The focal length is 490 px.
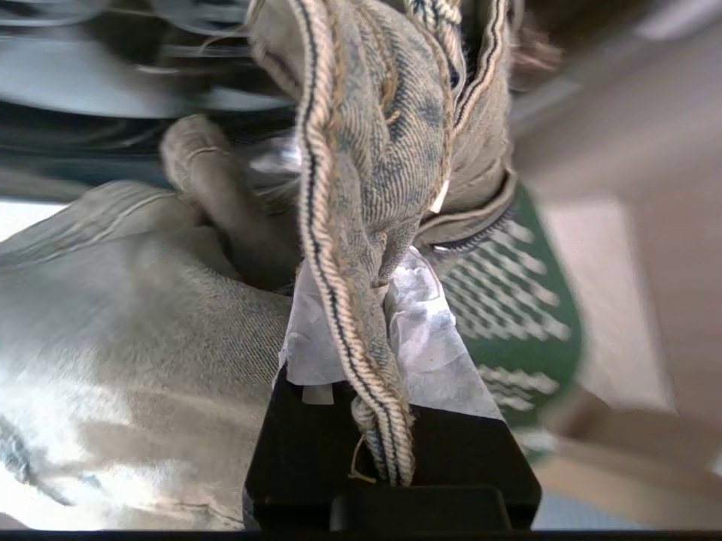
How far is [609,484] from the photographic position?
0.42 m

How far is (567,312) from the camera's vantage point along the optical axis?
55.9cm

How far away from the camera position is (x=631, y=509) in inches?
16.42

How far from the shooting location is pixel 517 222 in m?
0.56

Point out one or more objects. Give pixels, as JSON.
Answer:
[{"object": "denim jeans", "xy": [86, 353]}]

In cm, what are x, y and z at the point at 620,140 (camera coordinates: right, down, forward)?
(25.6, -12.9, 50.4)

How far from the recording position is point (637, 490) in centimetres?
40.2

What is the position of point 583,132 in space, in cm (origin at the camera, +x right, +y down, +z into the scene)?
(22.0, -13.8, 50.2)

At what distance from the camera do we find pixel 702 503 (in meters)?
0.38

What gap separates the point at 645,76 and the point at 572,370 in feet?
0.96

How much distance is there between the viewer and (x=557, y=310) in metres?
0.57

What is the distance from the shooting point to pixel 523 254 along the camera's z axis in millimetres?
572

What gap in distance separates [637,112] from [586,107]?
43 mm
